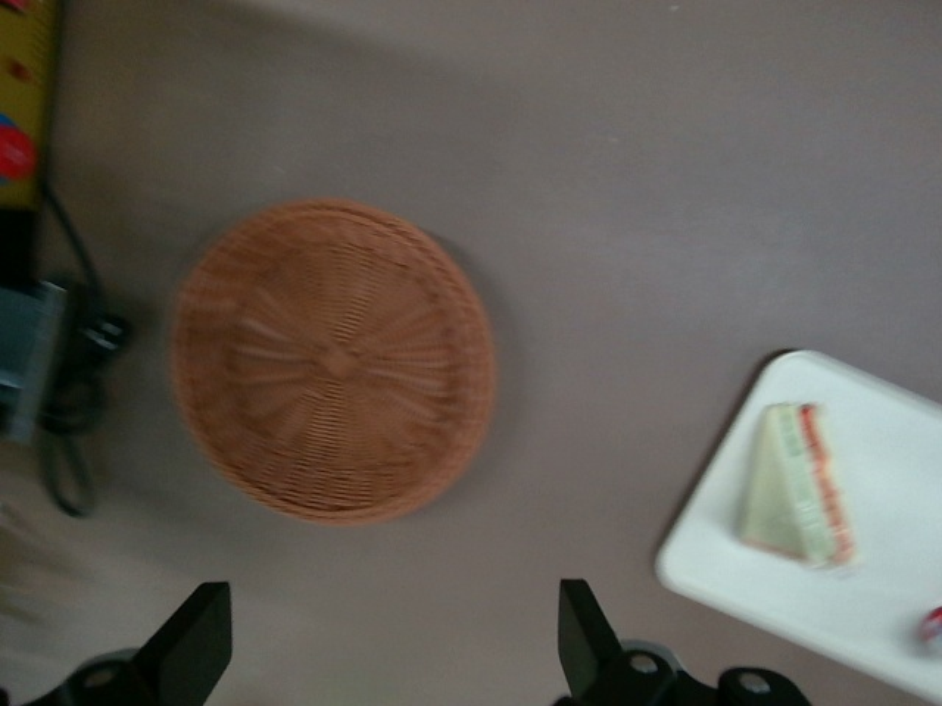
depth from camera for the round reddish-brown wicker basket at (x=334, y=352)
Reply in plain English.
It's about 537 mm away.
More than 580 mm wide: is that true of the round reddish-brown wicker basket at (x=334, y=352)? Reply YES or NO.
NO
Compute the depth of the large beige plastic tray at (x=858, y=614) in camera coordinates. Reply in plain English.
564 mm, roughly.
